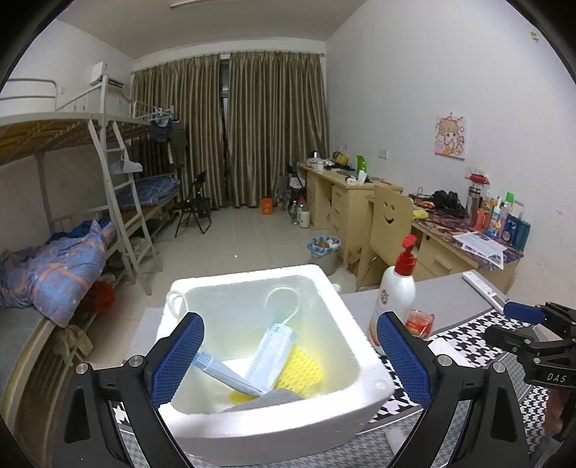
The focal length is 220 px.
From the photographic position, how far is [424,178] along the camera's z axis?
4.783ft

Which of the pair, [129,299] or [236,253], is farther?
[236,253]

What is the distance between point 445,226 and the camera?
87.3 cm

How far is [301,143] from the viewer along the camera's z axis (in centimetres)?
337.9

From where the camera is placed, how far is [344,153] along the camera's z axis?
9.470ft

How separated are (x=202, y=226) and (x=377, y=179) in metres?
2.266

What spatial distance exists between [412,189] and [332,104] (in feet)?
7.359

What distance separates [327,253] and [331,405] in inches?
64.35

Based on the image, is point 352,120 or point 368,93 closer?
point 368,93

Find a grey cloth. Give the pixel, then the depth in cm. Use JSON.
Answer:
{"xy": [266, 398], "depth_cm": 17.3}

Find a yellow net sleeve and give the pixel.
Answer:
[301,371]

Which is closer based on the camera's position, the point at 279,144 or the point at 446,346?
the point at 446,346

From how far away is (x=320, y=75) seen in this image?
2.843m

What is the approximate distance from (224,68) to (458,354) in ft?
13.750

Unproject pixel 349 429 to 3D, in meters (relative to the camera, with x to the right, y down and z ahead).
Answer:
(0.050, 0.151, 0.137)

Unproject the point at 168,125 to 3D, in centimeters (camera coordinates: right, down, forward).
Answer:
(-149.5, -153.6, 210.1)

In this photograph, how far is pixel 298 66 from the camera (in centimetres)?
272.7

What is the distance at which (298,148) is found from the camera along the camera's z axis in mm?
3414

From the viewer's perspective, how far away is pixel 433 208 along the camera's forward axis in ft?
3.751
